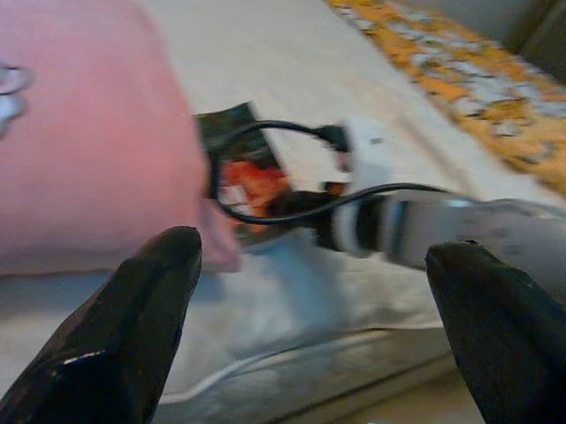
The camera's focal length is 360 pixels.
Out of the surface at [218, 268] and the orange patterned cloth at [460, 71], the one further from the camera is the orange patterned cloth at [460, 71].
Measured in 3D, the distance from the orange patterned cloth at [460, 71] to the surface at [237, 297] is 0.944m.
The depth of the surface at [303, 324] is 0.354m.
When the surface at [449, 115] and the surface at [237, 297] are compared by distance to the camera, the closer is the surface at [237, 297].
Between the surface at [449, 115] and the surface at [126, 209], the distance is 0.737m.
